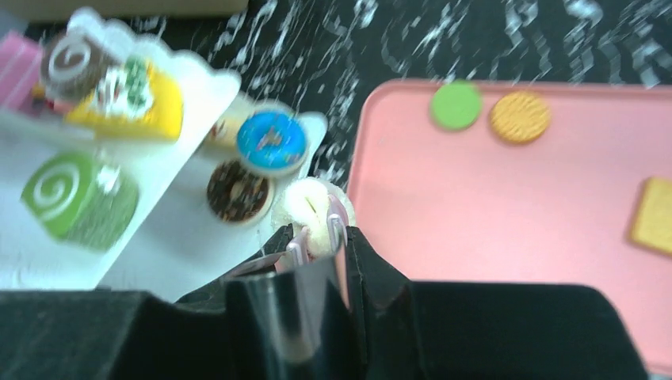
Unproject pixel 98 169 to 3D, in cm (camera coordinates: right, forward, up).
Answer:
(-14.3, 20.5, 1.4)

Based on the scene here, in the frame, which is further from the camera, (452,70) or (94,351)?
(452,70)

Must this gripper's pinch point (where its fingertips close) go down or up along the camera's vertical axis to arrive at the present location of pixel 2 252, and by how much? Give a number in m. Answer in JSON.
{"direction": "down", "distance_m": 0.023}

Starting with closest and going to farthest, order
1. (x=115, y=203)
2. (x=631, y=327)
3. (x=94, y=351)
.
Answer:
(x=94, y=351) → (x=115, y=203) → (x=631, y=327)

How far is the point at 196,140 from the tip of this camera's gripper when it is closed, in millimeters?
126

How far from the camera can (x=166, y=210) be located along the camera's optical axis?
38.1 centimetres

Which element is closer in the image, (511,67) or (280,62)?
(511,67)

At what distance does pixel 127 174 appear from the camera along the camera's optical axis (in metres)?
0.222

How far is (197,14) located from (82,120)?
28.9 cm

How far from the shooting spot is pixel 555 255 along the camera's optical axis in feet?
0.894

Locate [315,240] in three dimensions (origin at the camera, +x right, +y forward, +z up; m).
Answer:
(-0.008, 0.133, -0.018)

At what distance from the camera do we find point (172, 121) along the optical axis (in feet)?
0.748

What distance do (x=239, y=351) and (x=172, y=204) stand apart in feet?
1.197

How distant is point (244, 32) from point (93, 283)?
0.343m

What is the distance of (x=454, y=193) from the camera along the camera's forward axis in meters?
0.306

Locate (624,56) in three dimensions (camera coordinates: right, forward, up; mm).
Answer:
(260, 306, 124)

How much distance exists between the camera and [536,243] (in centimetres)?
27.8

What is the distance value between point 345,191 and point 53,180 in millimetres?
222

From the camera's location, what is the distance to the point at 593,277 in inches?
10.30

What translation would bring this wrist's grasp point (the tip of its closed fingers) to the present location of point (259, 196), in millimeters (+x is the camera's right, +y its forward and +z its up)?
(-65, 177, 15)

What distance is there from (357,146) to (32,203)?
9.69 inches

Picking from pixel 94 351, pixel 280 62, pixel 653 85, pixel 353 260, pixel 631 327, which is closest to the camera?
pixel 94 351

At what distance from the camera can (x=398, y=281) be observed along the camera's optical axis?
0.085 metres

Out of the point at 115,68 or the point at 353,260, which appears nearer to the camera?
the point at 353,260

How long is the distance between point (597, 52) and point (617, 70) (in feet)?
0.079

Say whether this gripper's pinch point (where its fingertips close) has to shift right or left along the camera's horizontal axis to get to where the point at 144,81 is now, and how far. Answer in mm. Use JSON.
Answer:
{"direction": "left", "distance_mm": 115}

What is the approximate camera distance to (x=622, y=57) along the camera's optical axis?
307 millimetres
